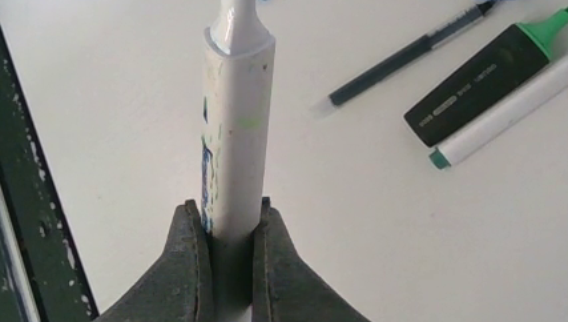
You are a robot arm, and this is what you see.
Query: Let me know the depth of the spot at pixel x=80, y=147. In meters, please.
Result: 0.436
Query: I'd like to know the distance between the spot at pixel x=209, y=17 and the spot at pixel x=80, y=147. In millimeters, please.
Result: 143
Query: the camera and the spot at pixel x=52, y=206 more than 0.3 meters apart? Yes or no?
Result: yes
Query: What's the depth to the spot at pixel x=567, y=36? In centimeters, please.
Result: 30.0
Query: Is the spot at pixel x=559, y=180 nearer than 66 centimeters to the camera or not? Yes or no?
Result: yes
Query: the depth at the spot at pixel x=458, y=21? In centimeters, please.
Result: 32.2
